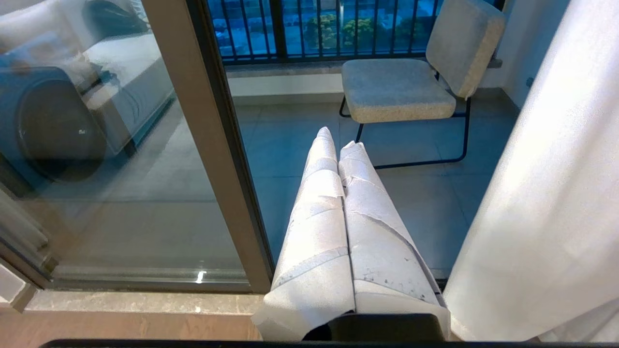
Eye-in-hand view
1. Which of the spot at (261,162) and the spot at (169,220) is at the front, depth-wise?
spot at (169,220)
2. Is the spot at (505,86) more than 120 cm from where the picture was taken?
yes
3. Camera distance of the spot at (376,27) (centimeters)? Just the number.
195
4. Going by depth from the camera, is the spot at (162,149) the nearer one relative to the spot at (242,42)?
yes
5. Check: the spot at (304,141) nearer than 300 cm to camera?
yes
